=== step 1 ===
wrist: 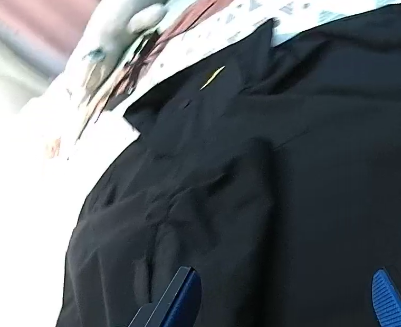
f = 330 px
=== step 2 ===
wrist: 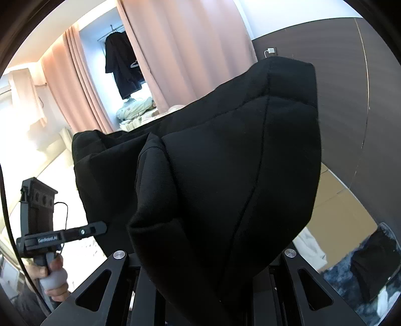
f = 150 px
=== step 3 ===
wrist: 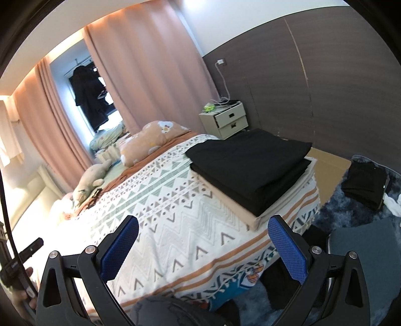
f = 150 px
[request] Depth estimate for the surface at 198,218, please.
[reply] about 19.9 inches
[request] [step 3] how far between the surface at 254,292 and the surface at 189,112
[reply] about 81.3 inches
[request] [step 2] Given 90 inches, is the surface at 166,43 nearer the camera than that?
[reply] yes
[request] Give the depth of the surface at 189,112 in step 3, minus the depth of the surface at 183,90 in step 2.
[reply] 15.8 inches
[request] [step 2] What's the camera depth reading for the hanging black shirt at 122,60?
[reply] about 59.5 inches
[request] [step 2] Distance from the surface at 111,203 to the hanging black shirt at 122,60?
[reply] about 90.0 inches
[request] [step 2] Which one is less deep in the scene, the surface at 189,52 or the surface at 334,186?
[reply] the surface at 334,186
